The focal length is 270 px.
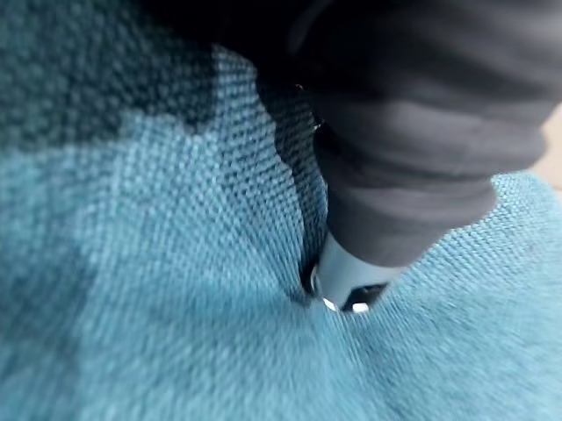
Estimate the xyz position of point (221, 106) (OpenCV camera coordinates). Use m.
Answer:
(-0.019, -0.035, 0.080)

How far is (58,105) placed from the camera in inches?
2.43

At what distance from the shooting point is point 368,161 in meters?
0.06

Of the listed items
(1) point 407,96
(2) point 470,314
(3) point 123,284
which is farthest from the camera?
(2) point 470,314

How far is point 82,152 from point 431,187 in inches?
3.25

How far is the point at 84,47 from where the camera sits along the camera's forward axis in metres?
0.06

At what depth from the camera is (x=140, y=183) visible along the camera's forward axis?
0.08 meters

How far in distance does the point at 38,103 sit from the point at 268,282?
0.232ft

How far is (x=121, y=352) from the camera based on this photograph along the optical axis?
62 millimetres

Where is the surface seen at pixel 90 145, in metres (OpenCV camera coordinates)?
(-0.049, -0.020, 0.068)

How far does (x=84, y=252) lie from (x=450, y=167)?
3.40 inches

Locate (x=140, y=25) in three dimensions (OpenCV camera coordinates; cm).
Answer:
(-3.6, -4.9, 6.7)

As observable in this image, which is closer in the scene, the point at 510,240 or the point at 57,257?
the point at 57,257

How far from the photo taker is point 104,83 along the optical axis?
6.7cm

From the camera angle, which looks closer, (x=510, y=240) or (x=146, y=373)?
(x=146, y=373)

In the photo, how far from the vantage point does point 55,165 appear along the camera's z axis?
0.06 metres

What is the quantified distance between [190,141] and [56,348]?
0.192ft

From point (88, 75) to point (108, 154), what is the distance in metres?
0.02

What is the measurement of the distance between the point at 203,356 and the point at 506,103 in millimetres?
87

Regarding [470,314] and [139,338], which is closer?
[139,338]

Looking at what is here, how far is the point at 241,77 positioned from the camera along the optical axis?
0.259ft

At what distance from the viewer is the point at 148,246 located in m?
0.08

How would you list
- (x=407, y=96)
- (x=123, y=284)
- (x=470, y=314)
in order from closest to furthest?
1. (x=407, y=96)
2. (x=123, y=284)
3. (x=470, y=314)
